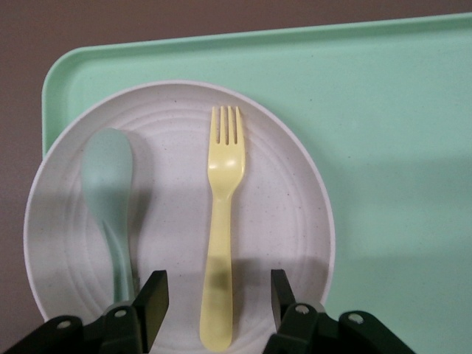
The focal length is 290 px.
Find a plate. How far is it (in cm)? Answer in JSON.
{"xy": [282, 225], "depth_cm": 19.0}
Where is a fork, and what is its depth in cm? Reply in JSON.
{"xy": [226, 153], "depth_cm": 18.7}
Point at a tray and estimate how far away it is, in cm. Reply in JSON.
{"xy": [374, 95], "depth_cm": 18.8}
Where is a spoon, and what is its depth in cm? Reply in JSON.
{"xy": [107, 158], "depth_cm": 18.3}
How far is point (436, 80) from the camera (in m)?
0.184
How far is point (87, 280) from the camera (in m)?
0.198
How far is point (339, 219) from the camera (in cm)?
18.8
